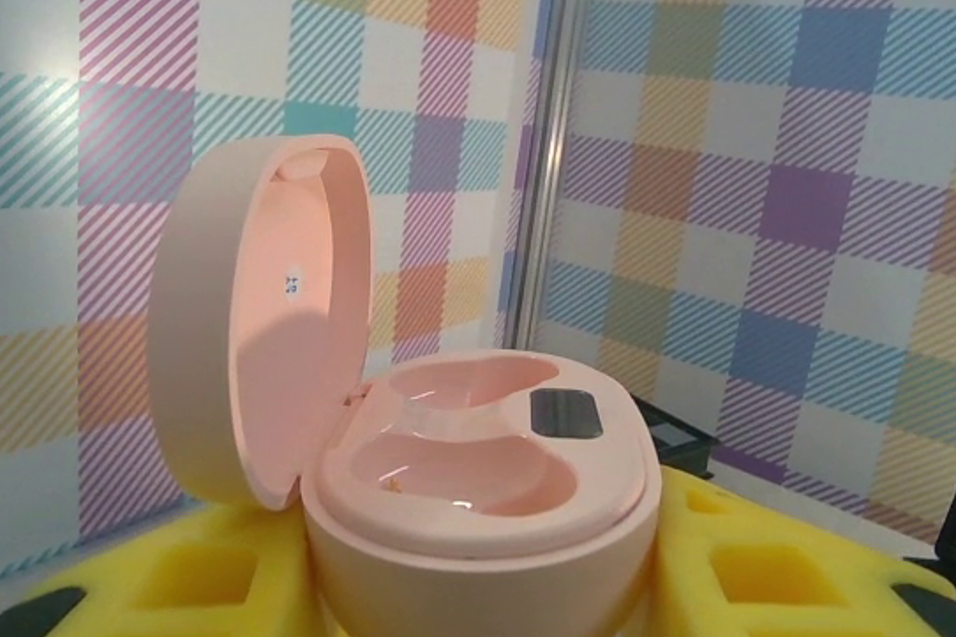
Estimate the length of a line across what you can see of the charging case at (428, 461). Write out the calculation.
True size: about 5.8 cm
Edge pixels: (166, 224), (617, 631)
Size in pixels = sqrt((617 - 166)^2 + (631 - 224)^2) = 607 px
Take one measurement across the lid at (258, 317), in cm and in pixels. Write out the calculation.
True size: about 3.5 cm
Edge pixels: (252, 503), (265, 138)
Size in pixels = sqrt((265 - 252)^2 + (503 - 138)^2) = 365 px
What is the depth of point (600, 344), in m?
0.96
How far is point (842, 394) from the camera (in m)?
0.78
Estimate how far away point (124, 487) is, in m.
0.56
